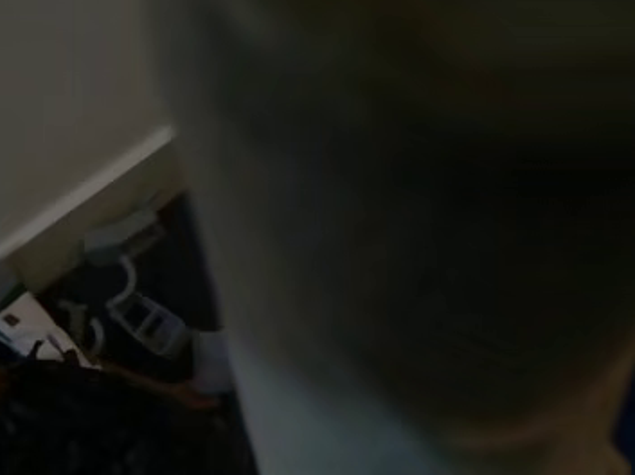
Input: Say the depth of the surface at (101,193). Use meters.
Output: 0.701 m.
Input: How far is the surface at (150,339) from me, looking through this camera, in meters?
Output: 0.696 m.
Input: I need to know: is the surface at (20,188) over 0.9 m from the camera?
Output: Nope.
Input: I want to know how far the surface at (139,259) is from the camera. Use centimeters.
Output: 74.0 cm.
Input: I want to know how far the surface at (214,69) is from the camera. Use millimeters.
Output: 54 mm.
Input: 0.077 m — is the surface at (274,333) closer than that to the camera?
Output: Yep.
